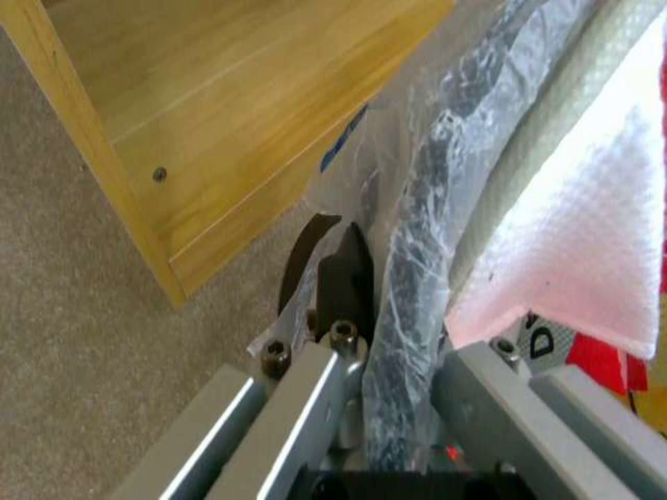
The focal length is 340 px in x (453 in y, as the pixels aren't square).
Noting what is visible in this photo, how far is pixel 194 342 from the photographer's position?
1.306ft

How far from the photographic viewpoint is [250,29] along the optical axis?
43.5 cm

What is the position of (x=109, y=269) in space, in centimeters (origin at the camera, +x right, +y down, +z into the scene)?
(-26.6, 1.5, 40.1)

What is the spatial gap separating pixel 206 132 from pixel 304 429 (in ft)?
1.154

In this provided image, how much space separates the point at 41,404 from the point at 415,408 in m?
0.423

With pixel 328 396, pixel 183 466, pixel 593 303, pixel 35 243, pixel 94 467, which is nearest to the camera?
pixel 183 466

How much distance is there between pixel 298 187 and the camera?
0.446 meters

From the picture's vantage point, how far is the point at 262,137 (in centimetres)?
38.7

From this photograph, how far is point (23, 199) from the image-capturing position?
0.410 m

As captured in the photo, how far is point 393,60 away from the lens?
47.3 cm

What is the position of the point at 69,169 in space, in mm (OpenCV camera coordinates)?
(-335, -79, 428)

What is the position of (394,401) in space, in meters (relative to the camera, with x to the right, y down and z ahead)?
(0.017, 0.031, 0.094)

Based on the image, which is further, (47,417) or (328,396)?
(47,417)

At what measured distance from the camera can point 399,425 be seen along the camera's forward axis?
9.4 cm

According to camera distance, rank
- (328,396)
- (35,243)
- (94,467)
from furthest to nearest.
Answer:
(35,243) > (94,467) > (328,396)

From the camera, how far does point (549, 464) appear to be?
6.5cm

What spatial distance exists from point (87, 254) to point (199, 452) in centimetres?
42.6

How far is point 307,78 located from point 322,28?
0.074 meters

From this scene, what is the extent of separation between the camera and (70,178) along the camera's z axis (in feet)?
1.396

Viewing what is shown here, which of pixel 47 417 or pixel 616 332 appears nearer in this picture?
pixel 616 332

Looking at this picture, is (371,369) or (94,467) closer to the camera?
(371,369)

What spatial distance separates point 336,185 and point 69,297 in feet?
1.264
